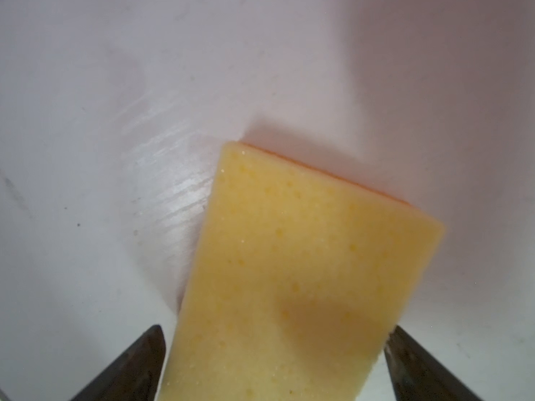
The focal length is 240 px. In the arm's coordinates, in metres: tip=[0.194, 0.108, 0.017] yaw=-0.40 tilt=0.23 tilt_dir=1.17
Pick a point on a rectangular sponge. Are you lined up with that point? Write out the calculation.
Rectangular sponge: at (293, 275)
Spot straight below the gripper: (273, 339)
Error right in the image ~ 0.006 m
Error up in the image ~ 0.034 m
Image right, in the arm's axes = (cos(yaw), sin(yaw)) = (cos(-0.40), sin(-0.40)) = (0.921, -0.389)
Image up, in the arm's axes = (-sin(yaw), cos(yaw)) = (0.389, 0.921)
Move = error right * image right + error up * image up = 0.006 * (0.921, -0.389) + 0.034 * (0.389, 0.921) = (0.019, 0.029) m
Goal = tip + move = (0.194, 0.108) + (0.019, 0.029) = (0.213, 0.137) m
Distance to move = sqrt(0.019**2 + 0.029**2) = 0.035 m
Lined up (within 0.02 m)? 0.035 >= 0.02, so no
